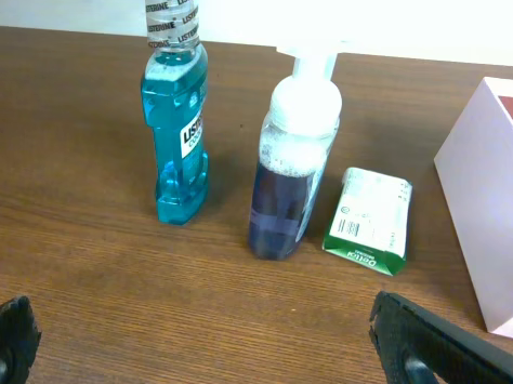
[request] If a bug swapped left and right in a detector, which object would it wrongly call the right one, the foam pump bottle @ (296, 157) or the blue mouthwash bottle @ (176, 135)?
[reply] The blue mouthwash bottle.
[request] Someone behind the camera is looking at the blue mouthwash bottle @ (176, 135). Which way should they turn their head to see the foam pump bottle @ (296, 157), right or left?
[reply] Right.
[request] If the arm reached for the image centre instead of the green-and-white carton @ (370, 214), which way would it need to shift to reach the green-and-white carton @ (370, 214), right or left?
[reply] Right.
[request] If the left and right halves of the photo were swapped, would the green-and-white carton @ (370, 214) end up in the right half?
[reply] No.
